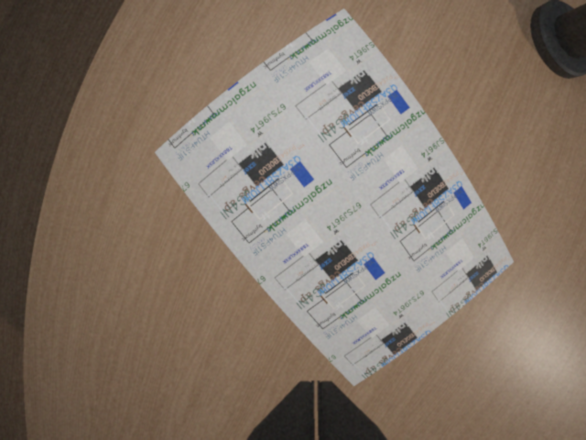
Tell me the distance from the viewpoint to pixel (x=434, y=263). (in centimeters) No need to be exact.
Along the camera's viewing axis, pixel (x=434, y=263) is 29 centimeters out.
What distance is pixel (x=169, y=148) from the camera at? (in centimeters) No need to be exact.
Pixel (x=169, y=148) is at a depth of 28 centimeters.
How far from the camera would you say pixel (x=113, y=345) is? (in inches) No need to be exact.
The camera sees pixel (x=113, y=345) at a depth of 12 inches.
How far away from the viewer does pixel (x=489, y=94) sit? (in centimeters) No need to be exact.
The estimated depth of pixel (x=489, y=94) from the camera is 27 centimeters.
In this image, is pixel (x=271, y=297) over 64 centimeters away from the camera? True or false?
false
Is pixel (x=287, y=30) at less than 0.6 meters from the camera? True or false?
true
